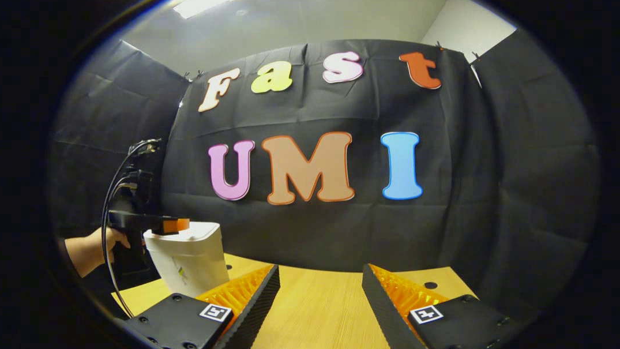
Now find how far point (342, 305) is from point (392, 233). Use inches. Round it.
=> Around 14in.
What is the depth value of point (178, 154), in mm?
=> Around 923mm.
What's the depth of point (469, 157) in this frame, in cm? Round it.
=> Around 58cm.
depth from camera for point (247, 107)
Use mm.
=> Around 848mm.
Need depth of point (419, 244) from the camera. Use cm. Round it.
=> Around 61cm.
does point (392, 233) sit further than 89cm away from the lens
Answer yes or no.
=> No.
